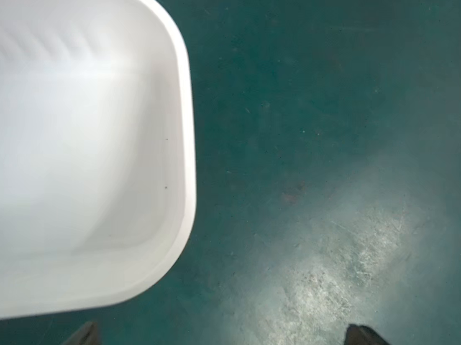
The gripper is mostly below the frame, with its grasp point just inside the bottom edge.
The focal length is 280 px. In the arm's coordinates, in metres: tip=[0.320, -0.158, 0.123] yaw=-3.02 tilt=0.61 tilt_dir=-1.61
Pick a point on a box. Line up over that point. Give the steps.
Box: pixel (25, 134)
Going straight down, the gripper lands at: (211, 280)
Offset right in the image ≈ -0.130 m
Offset up in the image ≈ 0.097 m
Image right, in the arm's axes = (cos(yaw), sin(yaw)) = (cos(-3.02), sin(-3.02)) = (-0.993, -0.121)
Image up, in the arm's axes = (-sin(yaw), cos(yaw)) = (0.121, -0.993)
Move = offset right × image right + offset up × image up = -0.130 × (-0.993, -0.121) + 0.097 × (0.121, -0.993) = (0.141, -0.081) m
Goal = tip + move = (0.320, -0.158) + (0.141, -0.081) = (0.461, -0.239) m
Length of the move = √(0.141² + (-0.081)²) = 0.163 m
Lined up before moving (within 0.02 m)? 0.163 ≥ 0.02, so no
